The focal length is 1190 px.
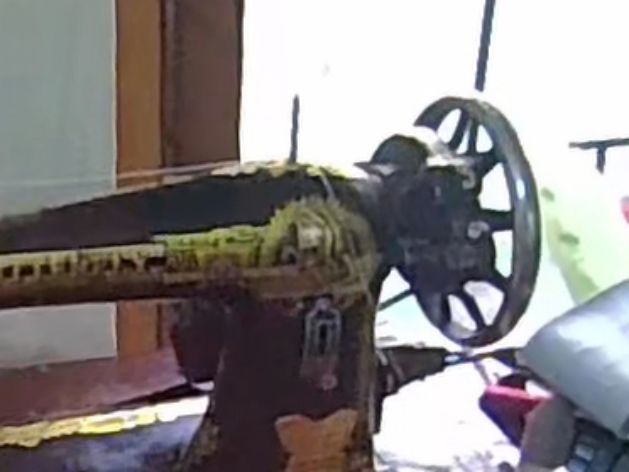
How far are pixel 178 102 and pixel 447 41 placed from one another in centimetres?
22.3

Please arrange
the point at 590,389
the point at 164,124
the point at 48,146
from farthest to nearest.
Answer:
the point at 164,124 → the point at 48,146 → the point at 590,389

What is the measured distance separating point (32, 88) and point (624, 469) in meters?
0.416

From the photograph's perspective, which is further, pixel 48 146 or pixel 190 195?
pixel 48 146

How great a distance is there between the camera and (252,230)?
0.564 metres

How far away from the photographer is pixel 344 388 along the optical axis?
62.4 cm

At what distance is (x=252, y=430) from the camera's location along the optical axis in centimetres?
63.3

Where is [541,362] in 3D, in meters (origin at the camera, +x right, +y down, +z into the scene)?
(0.125, 0.070, 0.653)

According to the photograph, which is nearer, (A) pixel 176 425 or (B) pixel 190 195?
(B) pixel 190 195

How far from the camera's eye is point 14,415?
0.702 m

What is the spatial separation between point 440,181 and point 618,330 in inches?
6.18

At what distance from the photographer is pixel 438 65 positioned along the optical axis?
3.109 feet

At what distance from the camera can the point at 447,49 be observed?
3.080 feet

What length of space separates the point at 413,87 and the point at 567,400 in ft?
1.244

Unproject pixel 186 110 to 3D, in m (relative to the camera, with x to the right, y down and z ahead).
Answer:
(-0.093, -0.091, 0.870)

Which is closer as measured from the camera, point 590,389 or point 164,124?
point 590,389

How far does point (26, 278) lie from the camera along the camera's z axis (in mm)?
538

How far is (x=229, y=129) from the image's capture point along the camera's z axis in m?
0.892

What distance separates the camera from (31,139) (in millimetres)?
742

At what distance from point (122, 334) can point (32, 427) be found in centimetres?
15.6

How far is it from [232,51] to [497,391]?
31.2cm

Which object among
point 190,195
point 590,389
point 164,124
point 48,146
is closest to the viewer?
point 190,195

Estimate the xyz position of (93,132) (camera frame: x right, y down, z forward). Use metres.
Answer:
(-0.141, -0.066, 0.763)
